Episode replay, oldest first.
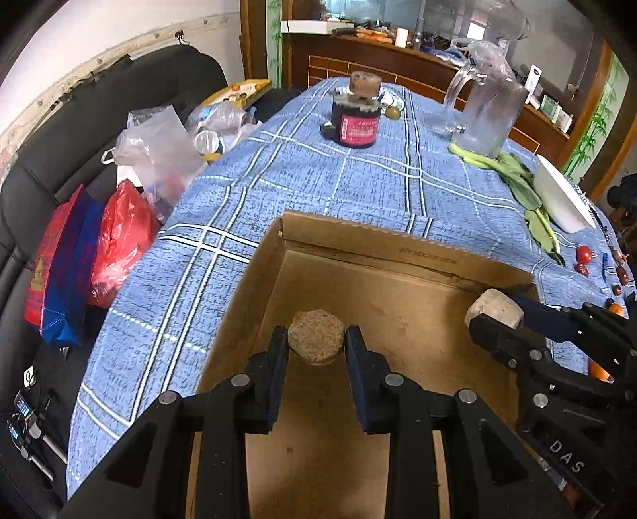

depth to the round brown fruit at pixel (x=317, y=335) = 11.0 cm
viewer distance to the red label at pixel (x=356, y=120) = 23.1 cm
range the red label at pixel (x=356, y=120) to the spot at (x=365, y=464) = 30.2 cm
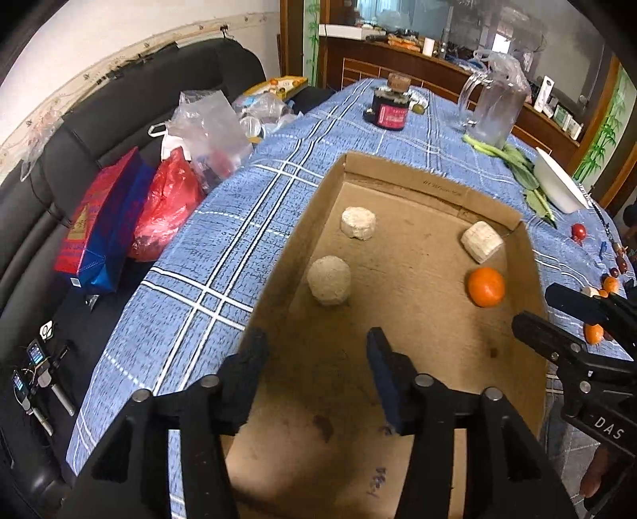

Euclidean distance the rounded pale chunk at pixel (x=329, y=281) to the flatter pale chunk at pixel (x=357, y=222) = 6.1 cm
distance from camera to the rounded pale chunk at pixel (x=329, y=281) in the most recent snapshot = 15.6 cm
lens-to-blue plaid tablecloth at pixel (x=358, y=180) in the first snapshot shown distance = 22.6 cm
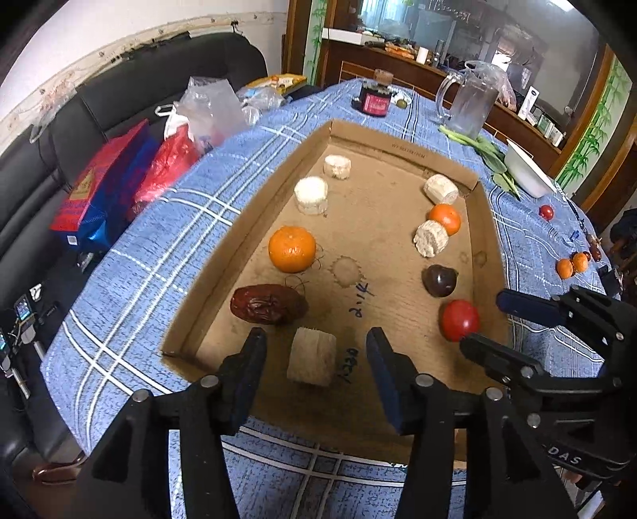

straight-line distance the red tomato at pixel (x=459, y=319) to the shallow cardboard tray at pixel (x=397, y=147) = 21.3 cm
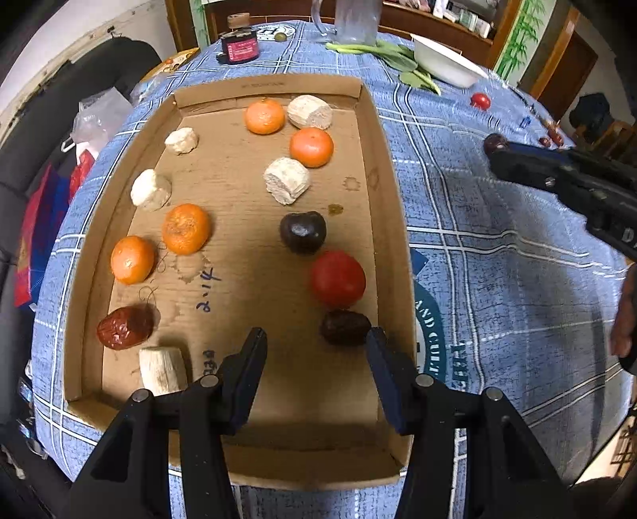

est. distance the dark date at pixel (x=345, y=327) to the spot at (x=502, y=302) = 13.2 cm
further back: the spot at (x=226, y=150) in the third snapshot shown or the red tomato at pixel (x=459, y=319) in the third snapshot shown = The spot at (x=226, y=150) in the third snapshot shown
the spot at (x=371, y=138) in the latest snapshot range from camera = 17.3 cm
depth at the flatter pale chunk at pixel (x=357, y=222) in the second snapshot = 19.0 cm
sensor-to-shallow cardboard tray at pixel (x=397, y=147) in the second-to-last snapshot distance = 26.0 cm
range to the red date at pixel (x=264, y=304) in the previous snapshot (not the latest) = 14.0 cm
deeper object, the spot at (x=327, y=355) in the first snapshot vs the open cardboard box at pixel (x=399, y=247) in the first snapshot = The open cardboard box at pixel (x=399, y=247) in the first snapshot
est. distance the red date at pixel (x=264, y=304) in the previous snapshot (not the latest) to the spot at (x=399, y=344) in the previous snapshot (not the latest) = 9.5 cm
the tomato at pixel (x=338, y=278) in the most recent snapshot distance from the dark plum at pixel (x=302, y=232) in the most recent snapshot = 3.5 cm
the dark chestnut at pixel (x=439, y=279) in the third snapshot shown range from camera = 17.1 cm
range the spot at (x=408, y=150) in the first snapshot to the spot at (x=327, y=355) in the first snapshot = 27.3 cm
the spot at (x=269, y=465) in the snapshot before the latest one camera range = 10.6 cm
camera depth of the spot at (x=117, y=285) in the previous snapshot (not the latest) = 13.9 cm
